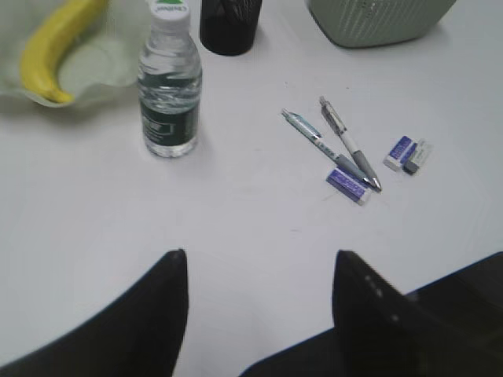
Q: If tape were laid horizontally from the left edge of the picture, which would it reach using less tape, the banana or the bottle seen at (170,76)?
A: the banana
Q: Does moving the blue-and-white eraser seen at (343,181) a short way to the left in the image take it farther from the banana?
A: no
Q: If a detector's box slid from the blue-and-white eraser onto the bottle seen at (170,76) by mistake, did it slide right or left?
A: left
